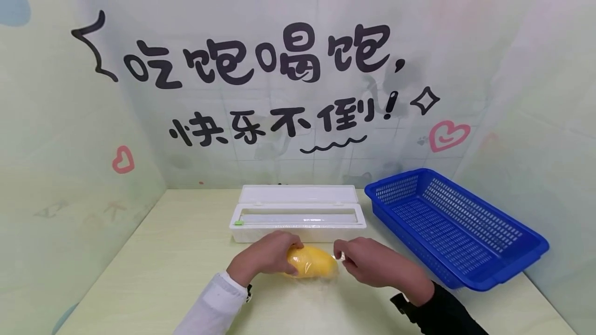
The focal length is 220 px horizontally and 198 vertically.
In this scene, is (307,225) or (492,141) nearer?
(307,225)

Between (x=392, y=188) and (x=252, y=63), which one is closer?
(x=252, y=63)

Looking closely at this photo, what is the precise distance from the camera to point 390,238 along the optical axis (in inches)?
23.91

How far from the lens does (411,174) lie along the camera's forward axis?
694 millimetres

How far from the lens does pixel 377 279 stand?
0.36 metres

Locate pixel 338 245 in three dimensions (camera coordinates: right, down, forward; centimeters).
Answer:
(6.2, 16.8, 42.6)

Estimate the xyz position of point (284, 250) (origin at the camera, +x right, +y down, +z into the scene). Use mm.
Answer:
(-43, 184, 440)

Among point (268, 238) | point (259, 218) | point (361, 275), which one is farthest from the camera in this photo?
point (259, 218)

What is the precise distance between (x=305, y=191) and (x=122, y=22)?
590 millimetres

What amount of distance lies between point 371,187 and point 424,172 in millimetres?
209

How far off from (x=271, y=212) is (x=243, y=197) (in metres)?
0.10

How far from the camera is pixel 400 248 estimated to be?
1.906 feet

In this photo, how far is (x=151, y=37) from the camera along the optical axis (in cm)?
47.5

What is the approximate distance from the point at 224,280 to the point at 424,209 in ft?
2.01

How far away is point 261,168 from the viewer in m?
0.72

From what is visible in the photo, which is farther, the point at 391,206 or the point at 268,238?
the point at 391,206

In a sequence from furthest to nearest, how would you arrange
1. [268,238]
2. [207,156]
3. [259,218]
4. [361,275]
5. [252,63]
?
[207,156], [259,218], [252,63], [268,238], [361,275]

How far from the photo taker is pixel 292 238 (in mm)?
474

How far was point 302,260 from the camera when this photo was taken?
0.49 meters

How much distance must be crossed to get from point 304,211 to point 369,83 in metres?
0.41

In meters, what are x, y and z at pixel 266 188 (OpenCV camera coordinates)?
(-0.117, 0.075, 0.656)

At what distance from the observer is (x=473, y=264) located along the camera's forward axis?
54.4 centimetres

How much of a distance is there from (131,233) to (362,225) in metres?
0.62
